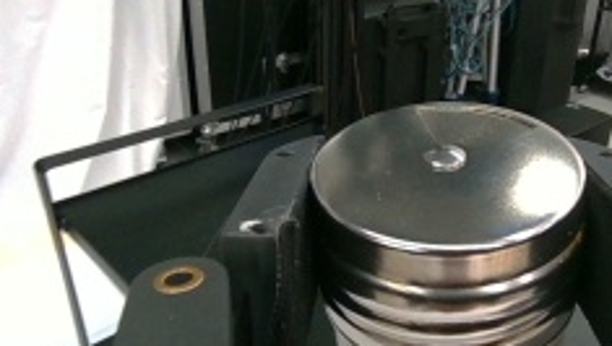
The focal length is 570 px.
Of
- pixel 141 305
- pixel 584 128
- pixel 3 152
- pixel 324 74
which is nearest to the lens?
pixel 141 305

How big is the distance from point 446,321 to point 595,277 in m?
0.026

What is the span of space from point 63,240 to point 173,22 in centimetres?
160.9

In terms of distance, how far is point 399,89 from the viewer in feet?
6.760

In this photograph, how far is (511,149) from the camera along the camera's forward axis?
0.085m

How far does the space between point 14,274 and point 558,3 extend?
2138mm

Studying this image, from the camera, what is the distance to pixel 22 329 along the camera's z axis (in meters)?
0.491

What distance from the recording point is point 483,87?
2.425 metres

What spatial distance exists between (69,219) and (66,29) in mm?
1501

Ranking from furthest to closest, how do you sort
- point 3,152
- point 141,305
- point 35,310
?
point 3,152 → point 35,310 → point 141,305

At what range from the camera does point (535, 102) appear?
2.281 m

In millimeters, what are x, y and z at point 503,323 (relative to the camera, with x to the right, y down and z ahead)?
(26, 20, 72)

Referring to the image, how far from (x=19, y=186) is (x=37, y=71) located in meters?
0.338

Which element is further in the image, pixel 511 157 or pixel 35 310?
pixel 35 310

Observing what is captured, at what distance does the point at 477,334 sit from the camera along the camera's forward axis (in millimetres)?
73

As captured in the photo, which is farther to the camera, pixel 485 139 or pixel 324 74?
pixel 324 74

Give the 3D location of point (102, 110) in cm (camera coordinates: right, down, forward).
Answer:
(-60.4, -19.2, 180.8)

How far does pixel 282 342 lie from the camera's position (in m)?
0.075

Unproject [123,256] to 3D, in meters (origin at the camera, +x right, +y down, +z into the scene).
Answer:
(-0.096, 0.044, 0.323)

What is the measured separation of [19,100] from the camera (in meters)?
1.705

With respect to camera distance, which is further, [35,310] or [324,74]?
[324,74]

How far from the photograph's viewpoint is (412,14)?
195.9cm

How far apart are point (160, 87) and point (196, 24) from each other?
249 millimetres
